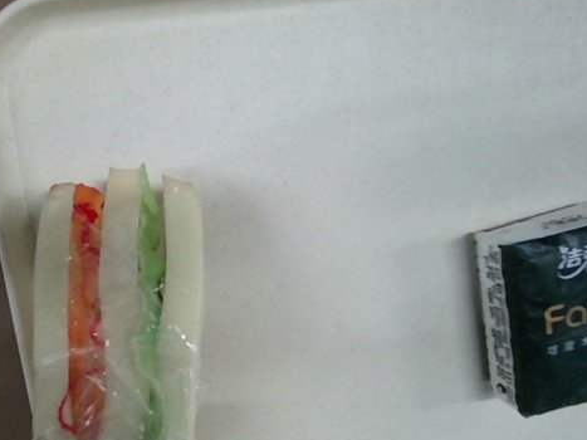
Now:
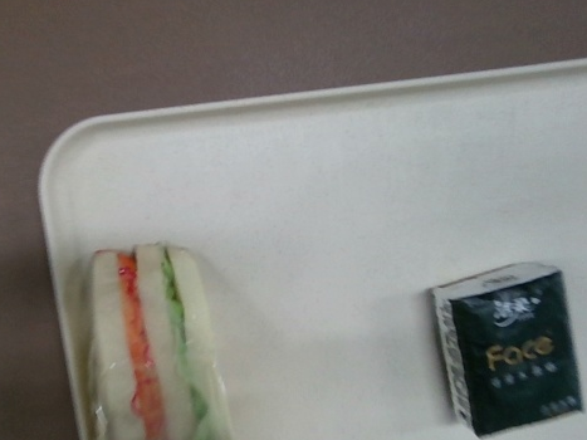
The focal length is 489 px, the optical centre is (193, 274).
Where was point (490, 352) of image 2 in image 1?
[549, 312]
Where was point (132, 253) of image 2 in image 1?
[100, 182]
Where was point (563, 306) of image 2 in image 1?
out of view
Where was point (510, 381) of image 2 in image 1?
[570, 348]
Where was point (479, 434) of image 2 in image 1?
[524, 412]
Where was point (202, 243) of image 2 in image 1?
[186, 170]
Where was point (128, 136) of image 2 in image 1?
[88, 23]
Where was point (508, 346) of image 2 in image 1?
[572, 304]
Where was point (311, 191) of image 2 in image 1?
[327, 104]
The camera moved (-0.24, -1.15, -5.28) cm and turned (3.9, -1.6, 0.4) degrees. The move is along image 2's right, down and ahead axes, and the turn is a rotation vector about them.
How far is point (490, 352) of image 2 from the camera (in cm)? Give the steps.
Same point in image 1: (549, 312)
Lens distortion: small
Without the rotation = (549, 312) rotated by (-3.9, 1.6, -0.4) degrees = (574, 344)
Disparity in x = 574 - 490 = 84 px
Pixels from centre = 574 - 193 = 381 px
Depth = (focal length · move right - pixels from centre · move ahead) / disparity = (489 · (-0.24) - 381 · (-5.28)) / 84 = (-117.36 - (-2011.68)) / 84 = 1894.32 / 84 = 22.6 cm
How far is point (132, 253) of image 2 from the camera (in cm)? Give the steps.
Same point in image 1: (100, 182)
Lens distortion: small
Without the rotation = (100, 182) rotated by (-3.9, 1.6, -0.4) degrees = (114, 217)
Disparity in y = 217 - 253 = -36 px
Pixels from centre = 217 - 274 = -57 px
Depth = (focal length · move down - pixels from centre · move ahead) / disparity = (489 · (-1.15) - (-57) · (-5.28)) / (-36) = (-562.35 - 300.96) / (-36) = -863.31 / (-36) = 24.0 cm
